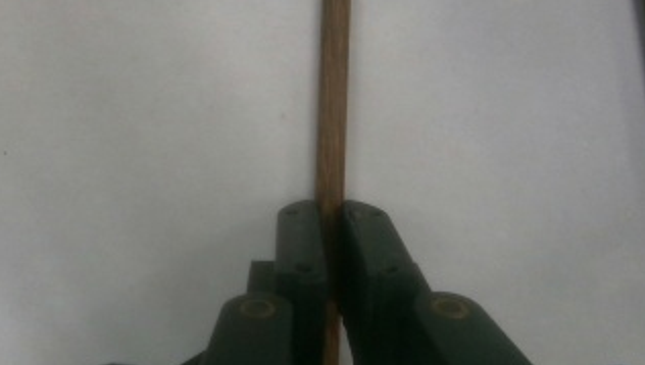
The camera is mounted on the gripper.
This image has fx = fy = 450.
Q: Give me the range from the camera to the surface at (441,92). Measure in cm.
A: 11.0 cm
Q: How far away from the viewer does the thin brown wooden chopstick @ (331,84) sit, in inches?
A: 4.2 in
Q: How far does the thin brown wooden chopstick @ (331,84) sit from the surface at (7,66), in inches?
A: 3.0 in
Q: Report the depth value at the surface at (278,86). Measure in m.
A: 0.107 m
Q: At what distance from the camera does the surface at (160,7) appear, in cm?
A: 10.3 cm
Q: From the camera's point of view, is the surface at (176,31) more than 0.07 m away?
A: yes
